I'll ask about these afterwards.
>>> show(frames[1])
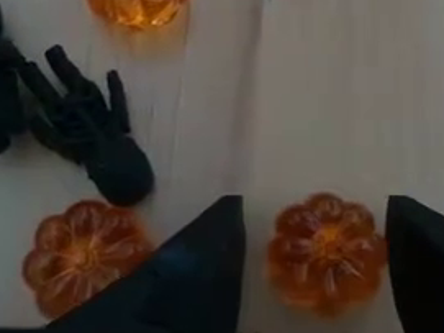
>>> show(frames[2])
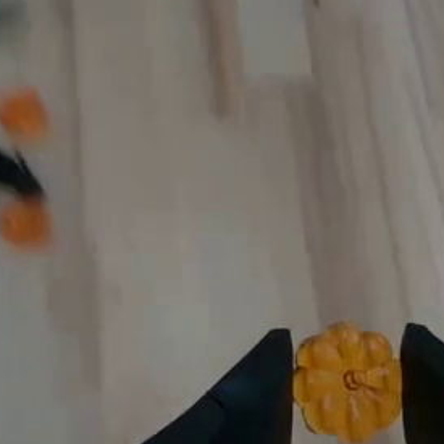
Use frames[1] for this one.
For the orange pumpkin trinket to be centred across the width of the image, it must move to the left.
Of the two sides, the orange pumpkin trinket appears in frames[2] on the left.
